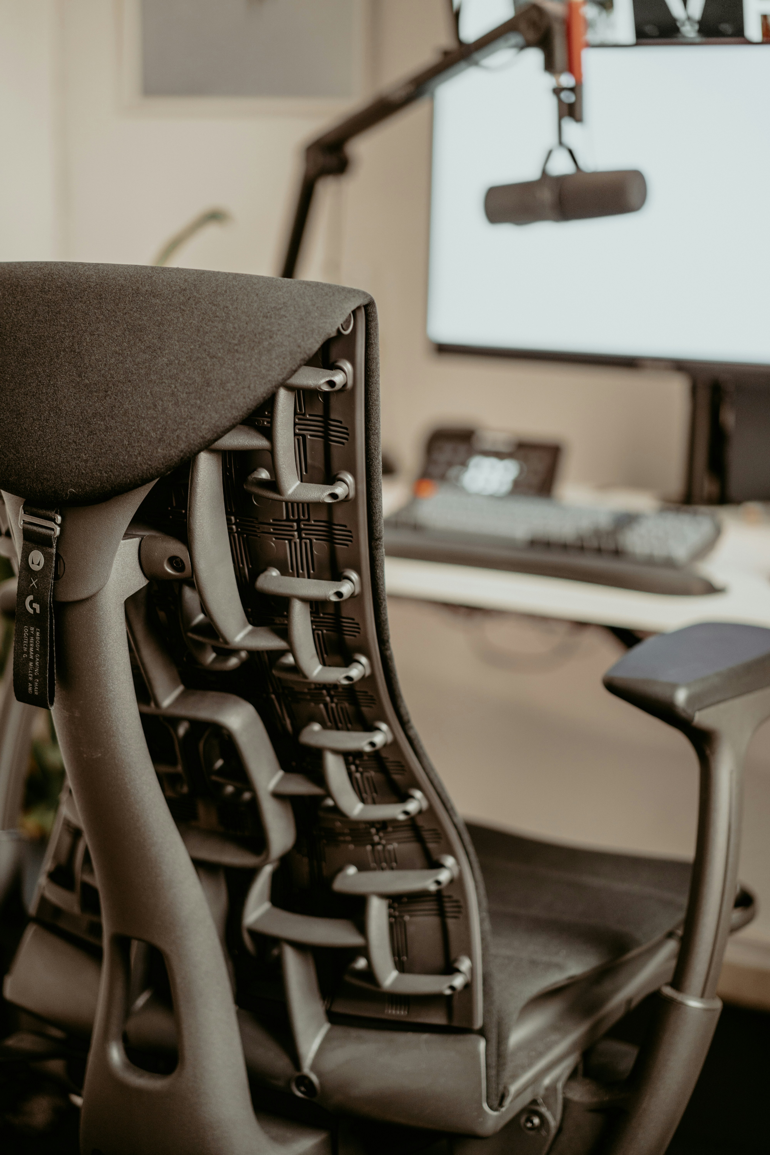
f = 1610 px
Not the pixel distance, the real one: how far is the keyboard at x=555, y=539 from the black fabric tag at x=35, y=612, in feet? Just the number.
2.2

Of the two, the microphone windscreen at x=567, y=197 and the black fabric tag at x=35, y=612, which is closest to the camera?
black fabric tag

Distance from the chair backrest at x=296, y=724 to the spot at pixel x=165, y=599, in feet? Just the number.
0.4

